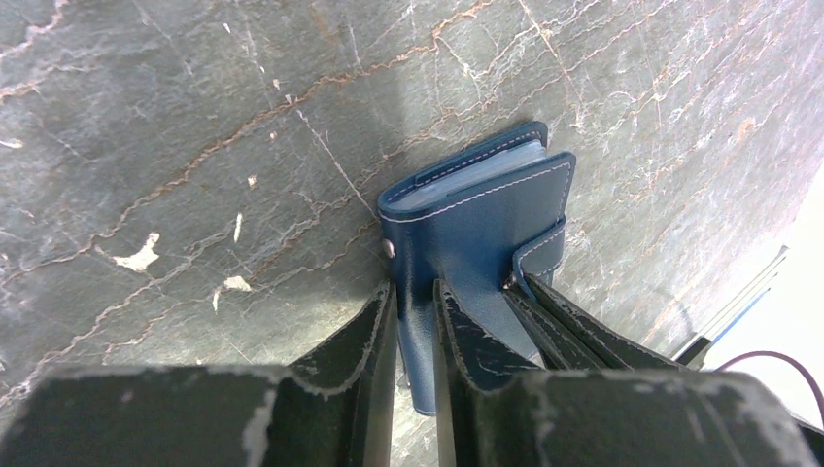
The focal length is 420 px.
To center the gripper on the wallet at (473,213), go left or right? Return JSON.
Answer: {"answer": "right"}
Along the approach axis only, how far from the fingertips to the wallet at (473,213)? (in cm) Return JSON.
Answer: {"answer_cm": 1.2}
